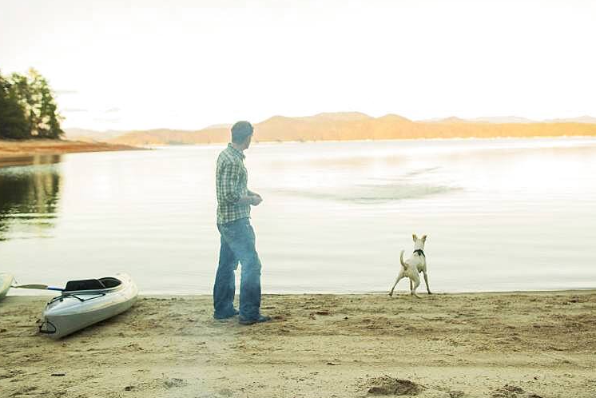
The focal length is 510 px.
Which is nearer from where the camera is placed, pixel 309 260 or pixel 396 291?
pixel 396 291

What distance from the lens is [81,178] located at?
136ft

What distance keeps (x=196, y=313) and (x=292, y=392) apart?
2978 millimetres

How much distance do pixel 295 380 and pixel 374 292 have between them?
4.27 m

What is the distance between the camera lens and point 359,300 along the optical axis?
7950 millimetres

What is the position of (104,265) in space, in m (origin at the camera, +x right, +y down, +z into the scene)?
(-4.67, 1.61, 12.34)

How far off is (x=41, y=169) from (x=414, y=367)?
182 feet

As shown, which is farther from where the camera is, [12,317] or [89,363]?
[12,317]

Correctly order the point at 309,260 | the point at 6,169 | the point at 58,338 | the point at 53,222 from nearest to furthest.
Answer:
the point at 58,338 < the point at 309,260 < the point at 53,222 < the point at 6,169

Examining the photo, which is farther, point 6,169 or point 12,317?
point 6,169

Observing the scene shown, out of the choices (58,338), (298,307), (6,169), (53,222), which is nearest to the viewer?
(58,338)

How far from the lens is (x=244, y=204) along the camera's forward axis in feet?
21.3

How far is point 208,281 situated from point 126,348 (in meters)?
4.58

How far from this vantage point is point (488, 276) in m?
10.5

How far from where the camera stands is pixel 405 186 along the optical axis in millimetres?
31770

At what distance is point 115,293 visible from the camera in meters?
7.24

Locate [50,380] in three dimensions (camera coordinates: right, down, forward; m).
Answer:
(-2.45, 1.80, 5.11)

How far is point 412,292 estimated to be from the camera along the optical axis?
8.32 m

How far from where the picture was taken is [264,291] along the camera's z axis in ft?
31.5

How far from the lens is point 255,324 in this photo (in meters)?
6.69

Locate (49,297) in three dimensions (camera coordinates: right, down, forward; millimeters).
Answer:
(-4177, 1661, 8639)

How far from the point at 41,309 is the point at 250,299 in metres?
3.49

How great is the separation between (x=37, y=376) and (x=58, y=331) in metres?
1.11
